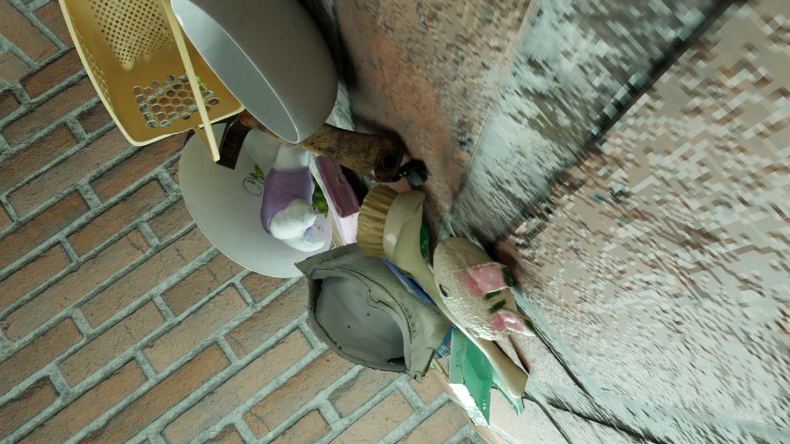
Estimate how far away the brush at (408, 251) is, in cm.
50.5
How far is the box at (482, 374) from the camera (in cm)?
68.2
